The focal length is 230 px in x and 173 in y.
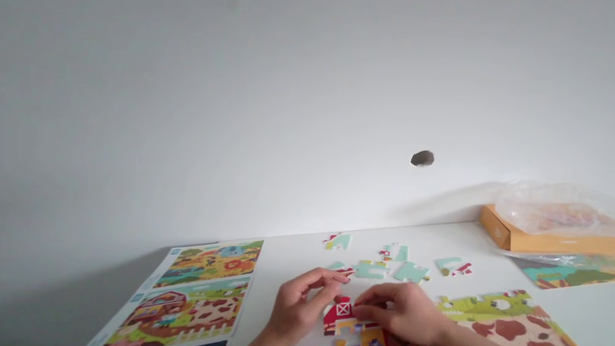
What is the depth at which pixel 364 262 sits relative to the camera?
0.393 metres

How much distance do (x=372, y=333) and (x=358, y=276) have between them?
4.44 inches

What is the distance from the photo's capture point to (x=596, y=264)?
0.246 meters

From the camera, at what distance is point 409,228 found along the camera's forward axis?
1.559ft

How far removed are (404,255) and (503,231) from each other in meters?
0.196

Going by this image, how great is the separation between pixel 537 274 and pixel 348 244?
0.345m

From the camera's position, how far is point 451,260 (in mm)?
346

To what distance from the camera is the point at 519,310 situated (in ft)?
0.730

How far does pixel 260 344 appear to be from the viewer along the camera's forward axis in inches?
9.75

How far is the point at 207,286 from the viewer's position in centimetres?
42.0

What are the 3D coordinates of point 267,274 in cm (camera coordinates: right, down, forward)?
(-6.8, 23.4, 41.8)

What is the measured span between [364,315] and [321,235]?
25.6 centimetres

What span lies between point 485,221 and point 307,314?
415 millimetres

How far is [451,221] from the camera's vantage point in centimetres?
44.9

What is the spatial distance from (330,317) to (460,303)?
0.187 metres

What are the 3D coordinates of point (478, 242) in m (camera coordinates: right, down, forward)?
(0.333, 0.180, 0.372)

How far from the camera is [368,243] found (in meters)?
0.447

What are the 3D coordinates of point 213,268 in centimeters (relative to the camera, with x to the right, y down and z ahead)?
(-16.1, 22.9, 46.2)
